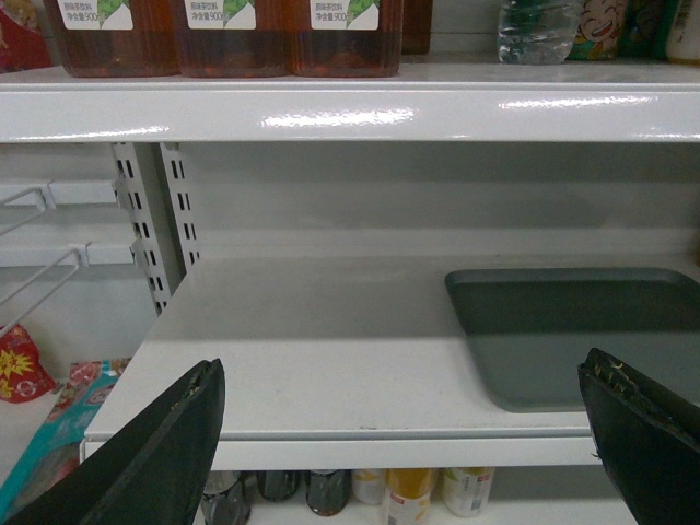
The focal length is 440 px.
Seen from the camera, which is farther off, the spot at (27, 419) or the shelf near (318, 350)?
The spot at (27, 419)
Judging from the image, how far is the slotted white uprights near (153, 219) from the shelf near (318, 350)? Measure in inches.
13.5 inches
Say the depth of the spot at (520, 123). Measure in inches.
9.7 inches
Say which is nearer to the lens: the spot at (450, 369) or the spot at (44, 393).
The spot at (450, 369)
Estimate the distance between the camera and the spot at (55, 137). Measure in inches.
9.7 inches
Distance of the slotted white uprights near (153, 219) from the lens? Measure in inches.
25.5 inches
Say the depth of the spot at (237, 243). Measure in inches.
26.4 inches
